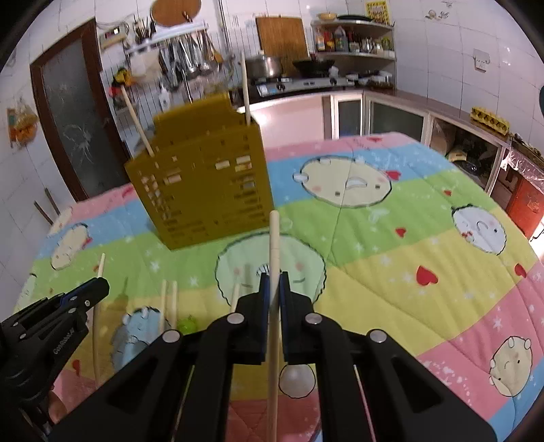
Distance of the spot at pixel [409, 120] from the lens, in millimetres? About 1014 mm
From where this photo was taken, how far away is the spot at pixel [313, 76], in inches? About 46.8 in
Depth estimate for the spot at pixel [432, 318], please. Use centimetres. About 13.6 cm
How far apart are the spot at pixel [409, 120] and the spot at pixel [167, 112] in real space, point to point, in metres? About 1.386 m
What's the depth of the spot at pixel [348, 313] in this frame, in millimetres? About 165 mm
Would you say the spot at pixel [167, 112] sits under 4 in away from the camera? No
